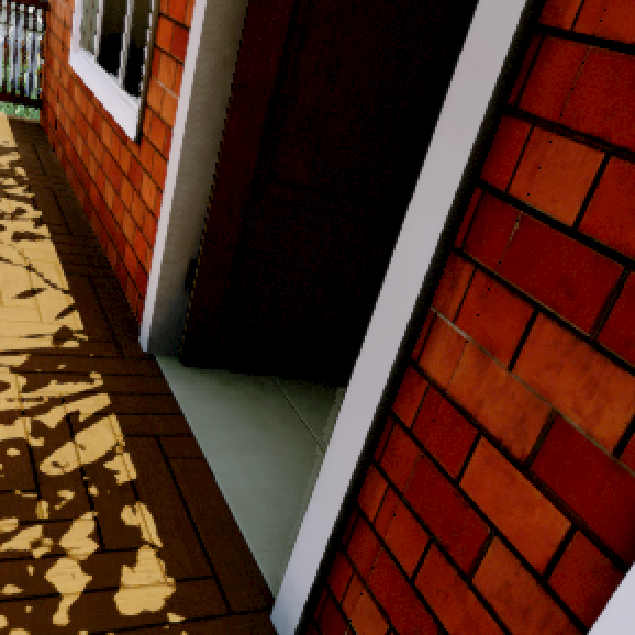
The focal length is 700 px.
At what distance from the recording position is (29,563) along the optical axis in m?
1.79

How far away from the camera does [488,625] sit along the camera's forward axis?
1175mm

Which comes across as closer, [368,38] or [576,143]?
[576,143]

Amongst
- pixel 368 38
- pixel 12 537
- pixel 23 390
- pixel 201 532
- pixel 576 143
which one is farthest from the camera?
pixel 368 38

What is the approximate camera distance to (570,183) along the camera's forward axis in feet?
3.71

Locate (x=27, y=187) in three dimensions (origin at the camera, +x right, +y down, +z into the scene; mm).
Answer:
(-1852, -784, 4672)

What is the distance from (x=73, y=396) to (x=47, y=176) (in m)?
2.87

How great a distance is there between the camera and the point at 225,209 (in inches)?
112

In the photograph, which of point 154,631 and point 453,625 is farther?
point 154,631

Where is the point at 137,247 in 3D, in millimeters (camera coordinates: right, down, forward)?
(-845, -301, 3387)

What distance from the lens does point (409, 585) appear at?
1.38m

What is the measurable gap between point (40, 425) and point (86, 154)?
8.46 feet

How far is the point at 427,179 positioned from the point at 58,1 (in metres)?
5.20

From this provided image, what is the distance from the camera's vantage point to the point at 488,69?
4.16ft

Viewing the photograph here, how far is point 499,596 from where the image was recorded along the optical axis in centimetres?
116

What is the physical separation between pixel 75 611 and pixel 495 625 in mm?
1078

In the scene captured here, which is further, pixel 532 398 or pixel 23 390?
pixel 23 390

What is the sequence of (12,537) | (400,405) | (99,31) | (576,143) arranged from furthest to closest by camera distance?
1. (99,31)
2. (12,537)
3. (400,405)
4. (576,143)

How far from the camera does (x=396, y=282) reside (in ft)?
4.75

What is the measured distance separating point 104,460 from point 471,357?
4.79 ft

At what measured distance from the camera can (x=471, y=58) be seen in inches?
51.6

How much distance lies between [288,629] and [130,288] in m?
2.13

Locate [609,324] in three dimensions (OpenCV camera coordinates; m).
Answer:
(0.43, 0.02, 1.04)
